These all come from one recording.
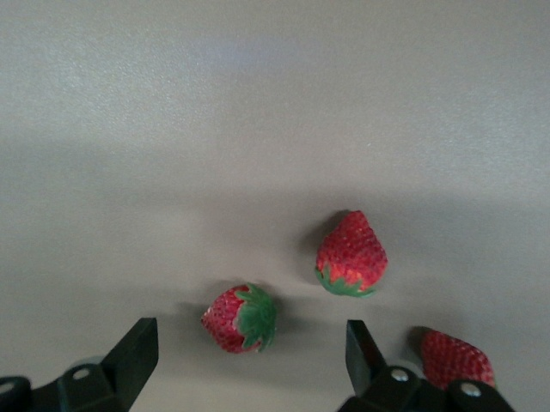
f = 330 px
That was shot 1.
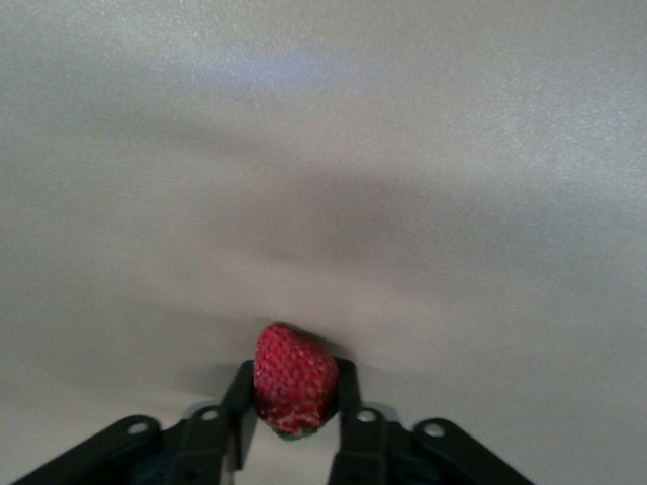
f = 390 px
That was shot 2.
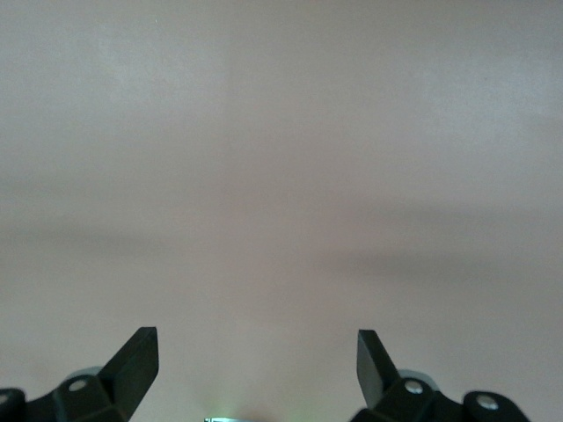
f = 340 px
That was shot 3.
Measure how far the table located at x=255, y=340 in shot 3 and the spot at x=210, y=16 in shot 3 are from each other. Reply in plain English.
Roughly 540 millimeters.
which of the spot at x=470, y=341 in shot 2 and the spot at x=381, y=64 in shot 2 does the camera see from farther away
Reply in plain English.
That would be the spot at x=470, y=341 in shot 2.
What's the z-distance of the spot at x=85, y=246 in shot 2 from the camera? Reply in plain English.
Roughly 137 millimeters.
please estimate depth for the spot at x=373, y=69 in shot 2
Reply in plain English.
It's about 121 millimeters away.
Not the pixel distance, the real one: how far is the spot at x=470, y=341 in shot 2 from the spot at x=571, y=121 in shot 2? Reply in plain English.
84 millimeters
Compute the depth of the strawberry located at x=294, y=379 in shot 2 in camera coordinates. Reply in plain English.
Depth: 130 millimeters.
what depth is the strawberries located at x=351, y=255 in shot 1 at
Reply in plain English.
It's roughly 143 millimeters from the lens.
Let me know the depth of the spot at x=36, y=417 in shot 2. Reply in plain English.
About 159 millimeters.
